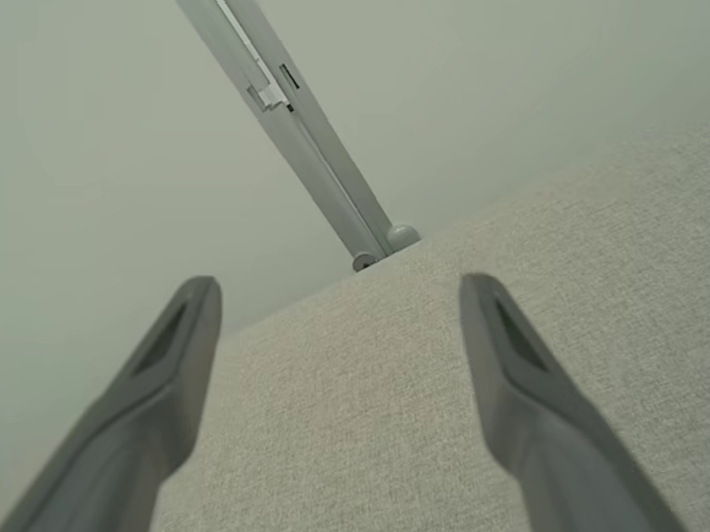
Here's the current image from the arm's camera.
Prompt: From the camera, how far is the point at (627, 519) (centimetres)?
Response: 6.9

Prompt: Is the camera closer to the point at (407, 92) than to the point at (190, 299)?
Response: No.

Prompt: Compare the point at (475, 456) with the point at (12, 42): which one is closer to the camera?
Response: point at (475, 456)

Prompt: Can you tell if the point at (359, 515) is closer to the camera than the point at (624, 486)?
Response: No.

